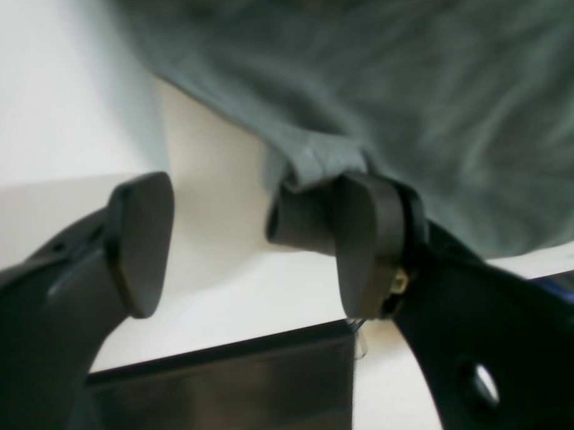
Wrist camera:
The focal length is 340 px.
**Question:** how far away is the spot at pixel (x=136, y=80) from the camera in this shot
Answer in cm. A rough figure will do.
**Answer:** Looks like 9 centimeters.

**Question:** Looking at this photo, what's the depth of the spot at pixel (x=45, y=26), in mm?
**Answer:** About 76 millimeters from the camera.

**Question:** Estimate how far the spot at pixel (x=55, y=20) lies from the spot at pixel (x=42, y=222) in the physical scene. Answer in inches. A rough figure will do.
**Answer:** Looks like 2 inches.

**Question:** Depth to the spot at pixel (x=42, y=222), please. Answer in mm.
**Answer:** It's 94 millimeters away.

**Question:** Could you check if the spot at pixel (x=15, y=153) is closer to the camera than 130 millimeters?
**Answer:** yes

